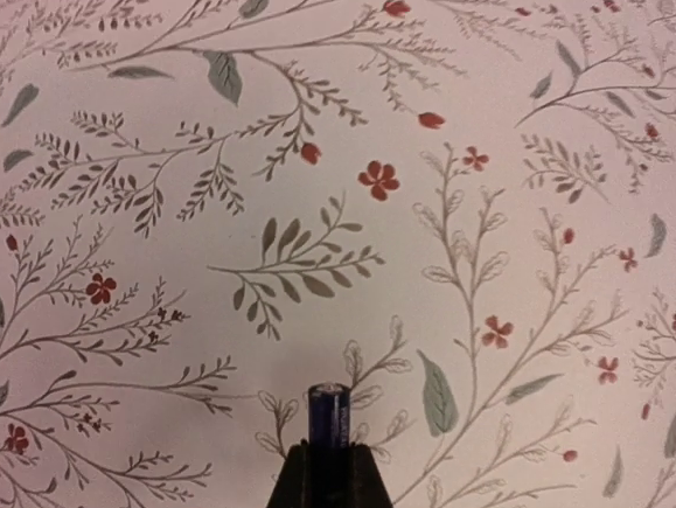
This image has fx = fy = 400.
How far into the scene is point (635, 89), counting from the camera? Maybe 18.4 centimetres.
Quick check: how far is point (576, 486) from point (138, 202)? 23.4 centimetres
Work out how far point (576, 486) is from the camera's viewpoint. Approximately 13.7 centimetres.
